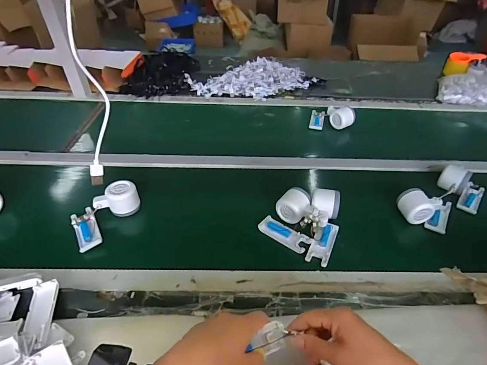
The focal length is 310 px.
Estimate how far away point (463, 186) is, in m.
0.673
